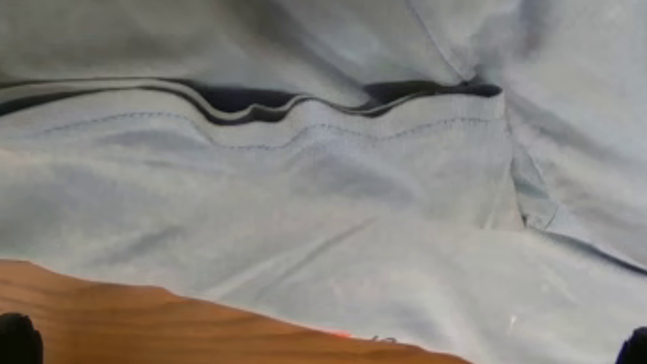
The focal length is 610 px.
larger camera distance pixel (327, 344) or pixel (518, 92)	pixel (327, 344)
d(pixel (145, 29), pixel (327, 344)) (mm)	179
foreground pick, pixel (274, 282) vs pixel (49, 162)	pixel (49, 162)
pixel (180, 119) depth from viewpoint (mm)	199
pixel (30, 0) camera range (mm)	167
